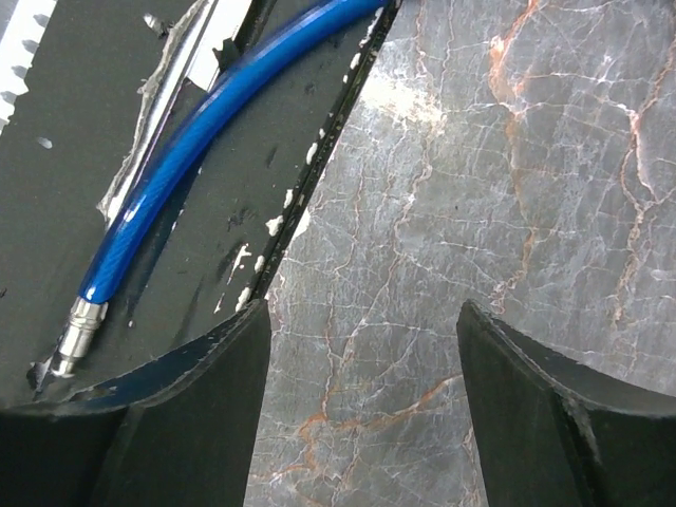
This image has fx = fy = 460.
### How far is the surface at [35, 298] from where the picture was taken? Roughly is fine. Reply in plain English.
The distance between the lens and the surface at [35, 298] is 19 cm.

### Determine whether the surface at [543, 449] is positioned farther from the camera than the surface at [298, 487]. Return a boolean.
False

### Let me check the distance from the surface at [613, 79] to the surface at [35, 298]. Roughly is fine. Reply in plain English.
The straight-line distance between the surface at [613, 79] and the surface at [35, 298] is 25 cm.

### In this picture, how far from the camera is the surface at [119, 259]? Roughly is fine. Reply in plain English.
The z-distance from the camera to the surface at [119, 259] is 19 cm.

